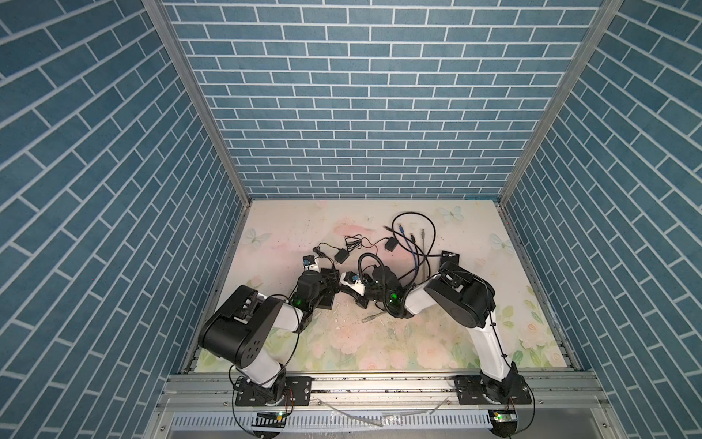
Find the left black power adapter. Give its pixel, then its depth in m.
(343, 255), 1.030 m
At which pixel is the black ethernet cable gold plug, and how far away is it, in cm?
(392, 231), 111.4 cm
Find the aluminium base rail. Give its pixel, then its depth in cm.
(309, 405), 73.2 cm
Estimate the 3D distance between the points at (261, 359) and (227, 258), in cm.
65.1
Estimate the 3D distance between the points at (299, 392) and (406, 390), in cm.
30.1
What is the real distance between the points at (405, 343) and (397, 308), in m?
0.146
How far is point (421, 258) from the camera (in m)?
1.034
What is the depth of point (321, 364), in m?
0.798
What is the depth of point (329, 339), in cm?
85.0
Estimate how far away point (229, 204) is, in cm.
114.0
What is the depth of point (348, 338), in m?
0.851
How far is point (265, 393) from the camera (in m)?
0.681
